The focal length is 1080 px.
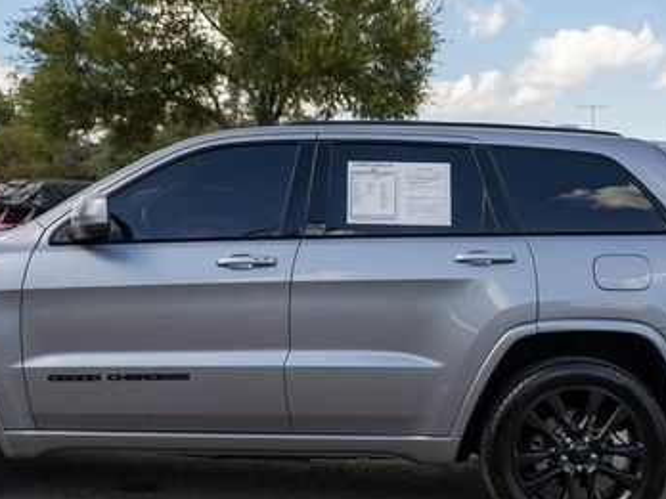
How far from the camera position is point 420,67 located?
2715cm

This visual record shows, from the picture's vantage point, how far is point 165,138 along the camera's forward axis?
45088mm

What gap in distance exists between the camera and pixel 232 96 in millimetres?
28062

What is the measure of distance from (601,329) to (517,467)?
2.36 feet

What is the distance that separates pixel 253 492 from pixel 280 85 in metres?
21.4

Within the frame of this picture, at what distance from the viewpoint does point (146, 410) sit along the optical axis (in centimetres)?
490

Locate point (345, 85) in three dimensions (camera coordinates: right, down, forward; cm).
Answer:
(29, -394, 2597)

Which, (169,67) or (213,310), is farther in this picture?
(169,67)

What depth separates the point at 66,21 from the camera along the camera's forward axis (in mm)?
27768

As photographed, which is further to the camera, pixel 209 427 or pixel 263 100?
pixel 263 100

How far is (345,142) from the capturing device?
5.13 m

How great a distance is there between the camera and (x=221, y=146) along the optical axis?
5.12 meters

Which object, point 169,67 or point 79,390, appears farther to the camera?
point 169,67

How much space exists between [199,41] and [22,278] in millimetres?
22659

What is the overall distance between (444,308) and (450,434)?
1.87ft

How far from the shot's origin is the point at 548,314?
15.9 ft

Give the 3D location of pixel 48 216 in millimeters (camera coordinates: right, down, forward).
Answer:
(-1347, -155, 5062)

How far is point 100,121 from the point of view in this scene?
92.5ft

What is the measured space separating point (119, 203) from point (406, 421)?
1681 millimetres

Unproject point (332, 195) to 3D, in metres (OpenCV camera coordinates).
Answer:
(-0.01, -0.25, 5.03)

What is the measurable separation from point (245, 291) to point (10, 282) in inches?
43.3
